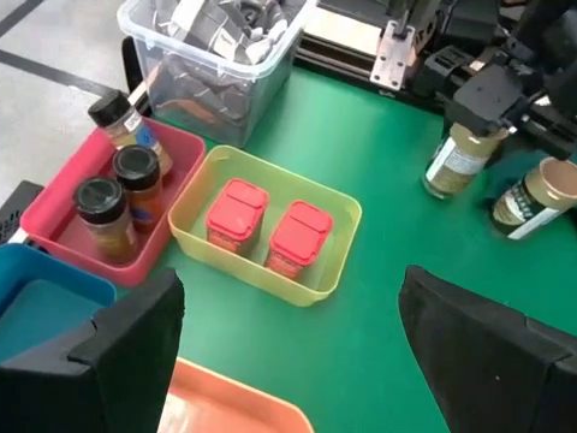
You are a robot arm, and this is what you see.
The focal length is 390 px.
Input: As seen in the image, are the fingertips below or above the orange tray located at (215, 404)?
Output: above
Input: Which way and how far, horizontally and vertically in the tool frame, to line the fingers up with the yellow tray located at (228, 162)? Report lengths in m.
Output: 0.043 m left, 0.042 m down
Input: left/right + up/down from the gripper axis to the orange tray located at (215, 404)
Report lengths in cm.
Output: 4.8 cm left, 23.4 cm down
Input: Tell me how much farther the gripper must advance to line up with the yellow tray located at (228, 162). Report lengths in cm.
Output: 37.3 cm
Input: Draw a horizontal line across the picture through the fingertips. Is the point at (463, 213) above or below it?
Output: above
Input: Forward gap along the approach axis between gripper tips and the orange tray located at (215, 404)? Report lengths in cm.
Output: 18.9 cm
